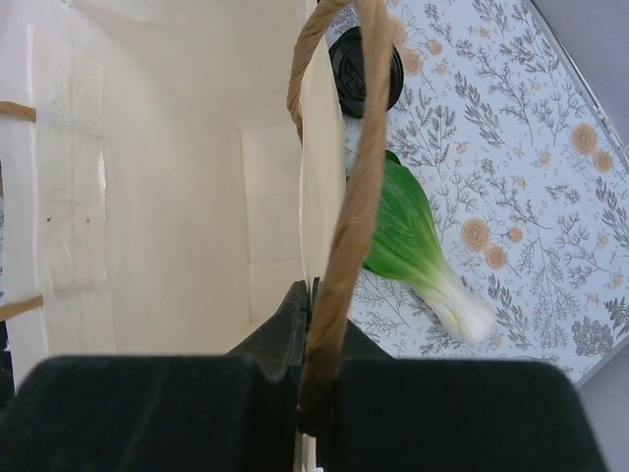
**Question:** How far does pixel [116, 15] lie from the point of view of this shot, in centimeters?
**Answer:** I'd estimate 20.4 cm.

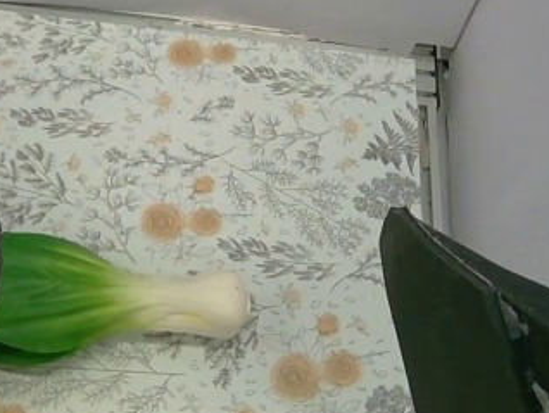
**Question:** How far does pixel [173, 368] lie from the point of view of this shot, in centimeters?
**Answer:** I'd estimate 57.7 cm.

